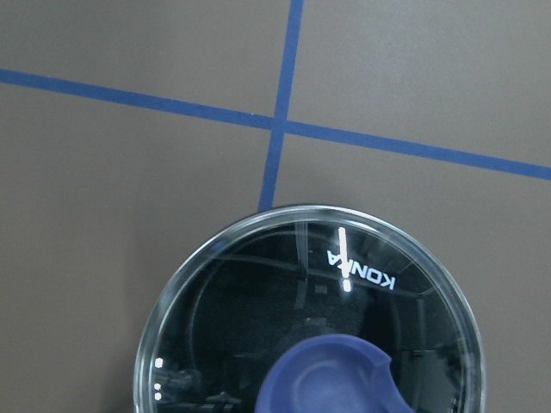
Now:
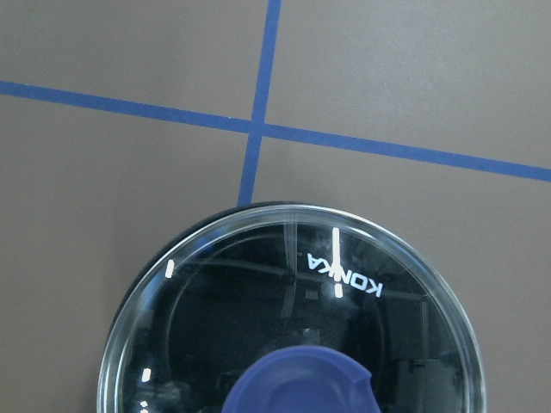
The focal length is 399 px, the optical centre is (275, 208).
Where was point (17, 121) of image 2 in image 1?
[39, 114]
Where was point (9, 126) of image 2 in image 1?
[31, 118]
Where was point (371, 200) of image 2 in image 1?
[390, 198]
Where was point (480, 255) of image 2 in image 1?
[494, 252]
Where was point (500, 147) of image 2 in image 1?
[516, 148]
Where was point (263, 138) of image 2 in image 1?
[286, 135]
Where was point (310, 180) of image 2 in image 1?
[331, 177]
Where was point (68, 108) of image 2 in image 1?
[90, 102]
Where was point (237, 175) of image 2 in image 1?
[259, 172]
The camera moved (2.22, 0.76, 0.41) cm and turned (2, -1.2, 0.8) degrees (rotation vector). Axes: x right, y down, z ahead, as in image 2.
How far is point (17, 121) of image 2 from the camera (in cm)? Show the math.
Same point in image 1: (39, 114)
Lens distortion: small
Corrected for the turn = (39, 114) rotated by (-2, 1.2, -0.8) degrees = (51, 133)
Parallax in x = 51 − 17 = 34 px
Pixels from centre = 51 − 275 = -224 px
Depth = (focal length × move right − pixels from centre × move ahead) / parallax = (399 × 2.22 − (-224) × 0.41) / 34 = (885.78 − (-91.84)) / 34 = 977.62 / 34 = 28.8 cm
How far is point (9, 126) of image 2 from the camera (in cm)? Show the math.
Same point in image 1: (31, 118)
Lens distortion: small
Corrected for the turn = (31, 118) rotated by (-2, 1.2, -0.8) degrees = (43, 137)
Parallax in x = 43 − 9 = 34 px
Pixels from centre = 43 − 275 = -232 px
Depth = (focal length × move right − pixels from centre × move ahead) / parallax = (399 × 2.22 − (-232) × 0.41) / 34 = (885.78 − (-95.12)) / 34 = 980.9 / 34 = 28.8 cm
